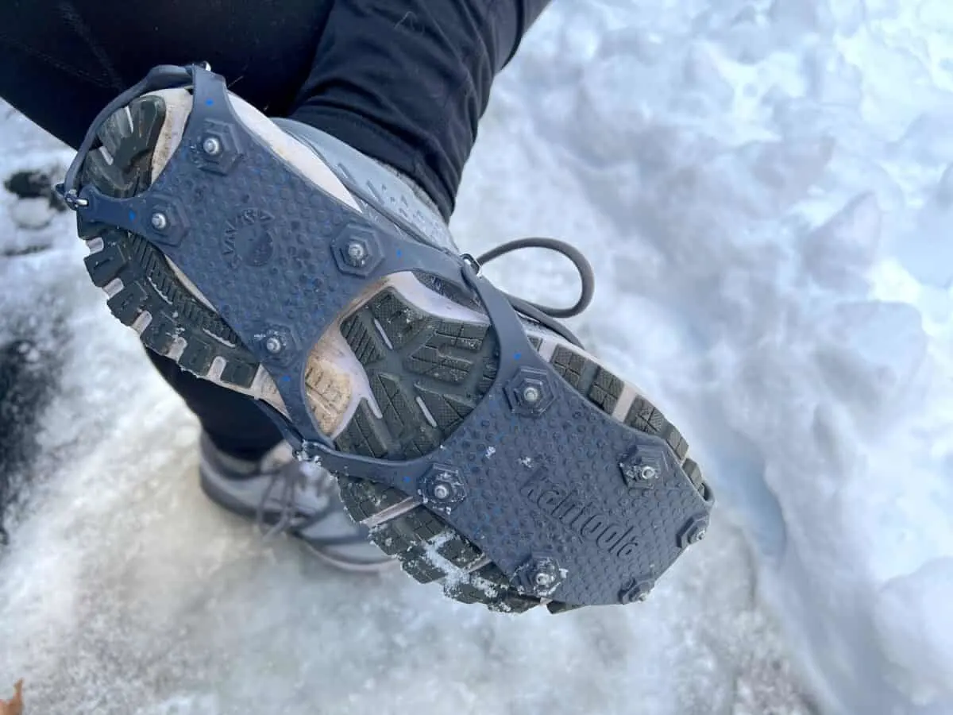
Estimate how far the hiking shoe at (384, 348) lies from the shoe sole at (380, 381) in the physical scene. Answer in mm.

12 mm.

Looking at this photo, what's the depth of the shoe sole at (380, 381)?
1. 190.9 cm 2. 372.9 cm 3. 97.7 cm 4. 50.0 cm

4

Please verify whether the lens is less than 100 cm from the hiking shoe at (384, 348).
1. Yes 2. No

1

